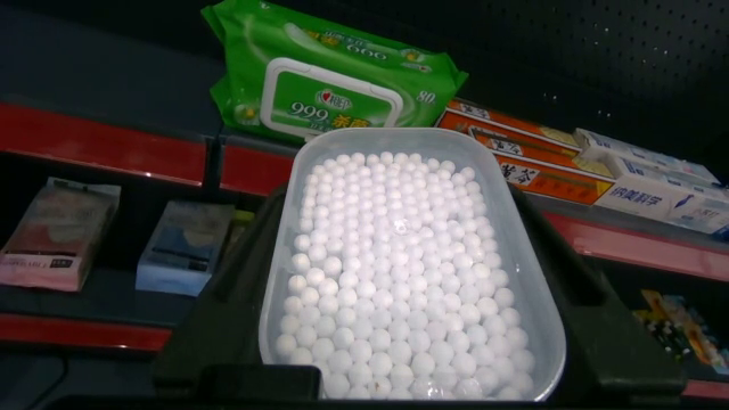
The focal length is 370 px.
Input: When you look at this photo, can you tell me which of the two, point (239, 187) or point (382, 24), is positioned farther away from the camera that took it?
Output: Of the two, point (239, 187) and point (382, 24), the farther is point (382, 24).
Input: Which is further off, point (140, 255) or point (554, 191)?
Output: Given point (140, 255) and point (554, 191), the farther one from the lens is point (140, 255).
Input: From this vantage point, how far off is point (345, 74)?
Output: From the lens, point (345, 74) is about 29.9 cm away.
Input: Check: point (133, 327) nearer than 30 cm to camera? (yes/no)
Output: No
